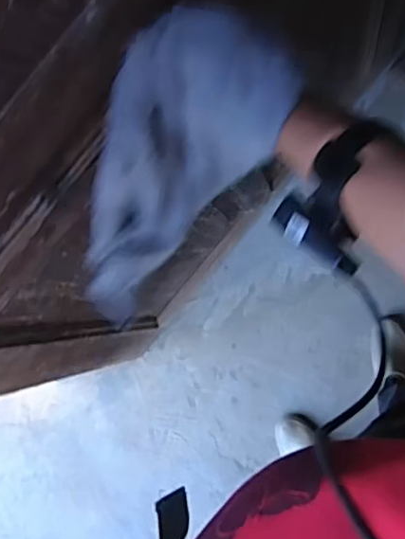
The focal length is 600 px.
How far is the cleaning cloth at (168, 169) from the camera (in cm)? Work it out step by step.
Edges: (292, 58), (86, 297)
Actual size ≈ 28.1 cm
Size in the image = √((292 - 86)² + (297 - 58)²) = 316 px
Distance = focal length · actual size / size in the image = 600 · 28.1 / 316 = 53.4 cm
